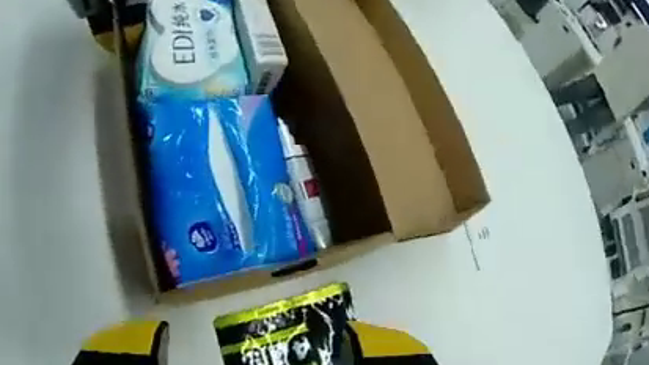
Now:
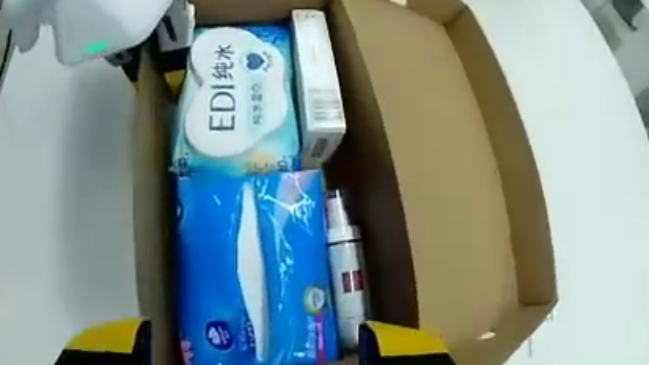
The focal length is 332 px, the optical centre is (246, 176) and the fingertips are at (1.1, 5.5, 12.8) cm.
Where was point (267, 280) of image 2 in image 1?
[240, 181]
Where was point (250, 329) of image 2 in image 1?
[233, 228]
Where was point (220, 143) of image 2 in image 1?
[184, 73]
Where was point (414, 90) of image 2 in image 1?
[338, 39]
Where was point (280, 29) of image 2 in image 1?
out of view
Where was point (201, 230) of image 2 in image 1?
[174, 144]
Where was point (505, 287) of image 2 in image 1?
[441, 194]
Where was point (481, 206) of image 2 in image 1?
[405, 132]
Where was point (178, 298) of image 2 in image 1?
[156, 210]
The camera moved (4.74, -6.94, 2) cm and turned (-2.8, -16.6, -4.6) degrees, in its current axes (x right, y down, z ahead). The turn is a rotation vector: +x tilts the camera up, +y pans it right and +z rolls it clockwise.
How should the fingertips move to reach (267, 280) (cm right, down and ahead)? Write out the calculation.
In image 1: (240, 181)
Lens distortion: small
With the camera's turn undone = (240, 181) rotated by (2.8, 16.6, 4.6) degrees = (339, 168)
Parallax in y = 168 - 280 = -112 px
Pixels from centre = 168 - 176 = -8 px
Depth = (focal length * move down - pixels from centre * move ahead) / parallax = (332 * (-6.94) - (-8) * 2) / (-112) = (-2304.08 - (-16)) / (-112) = -2288.08 / (-112) = 20.4 cm
Right of the camera ~ 1.3 cm
Down from the camera ~ 6.6 cm
From the fingertips = (right, down, depth) - fingertips = (1.3, 6.6, 20.4) - (1.1, 5.5, 12.8) = (0.2, 1.1, 7.6) cm
Is that point where the fingertips would close? no
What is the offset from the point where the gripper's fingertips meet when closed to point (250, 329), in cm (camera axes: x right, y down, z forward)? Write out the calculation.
In image 1: (233, 228)
Lens distortion: too large to triangulate
Depth ~ 18.8 cm
Right of the camera ~ 0.2 cm
Down from the camera ~ 9.3 cm
From the fingertips = (right, down, depth) - fingertips = (0.2, 9.3, 18.8) - (1.1, 5.5, 12.8) = (-0.9, 3.8, 6.0) cm
Is that point where the fingertips would close? no
